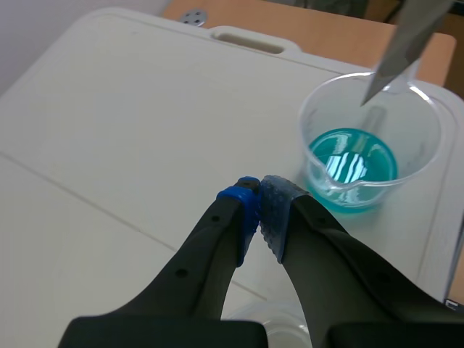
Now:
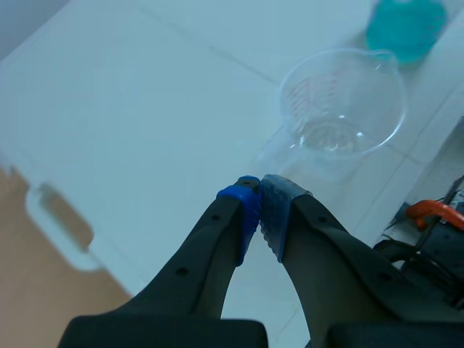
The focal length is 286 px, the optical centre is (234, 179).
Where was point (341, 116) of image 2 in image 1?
hidden
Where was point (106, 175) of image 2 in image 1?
out of view
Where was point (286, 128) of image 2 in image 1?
hidden
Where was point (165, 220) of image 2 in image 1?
out of view
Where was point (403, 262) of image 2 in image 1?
out of view
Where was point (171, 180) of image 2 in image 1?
out of view
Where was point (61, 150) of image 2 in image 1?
out of view
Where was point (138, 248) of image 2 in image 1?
out of view
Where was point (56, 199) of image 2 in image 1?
out of view
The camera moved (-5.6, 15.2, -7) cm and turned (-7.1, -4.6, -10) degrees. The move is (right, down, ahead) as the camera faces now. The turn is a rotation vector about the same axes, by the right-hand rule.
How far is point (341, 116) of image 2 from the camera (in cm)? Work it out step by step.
Match in image 1: hidden, so can't triangulate
Estimated depth ≈ 31.0 cm
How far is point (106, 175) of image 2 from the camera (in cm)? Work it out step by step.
Match in image 1: out of view, so can't triangulate
Estimated depth ≈ 32.8 cm
